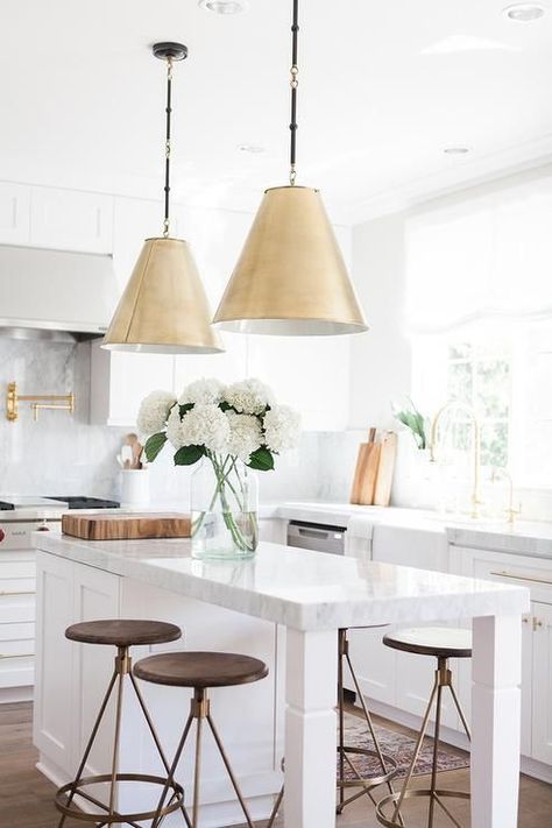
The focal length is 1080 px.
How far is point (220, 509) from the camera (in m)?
3.191
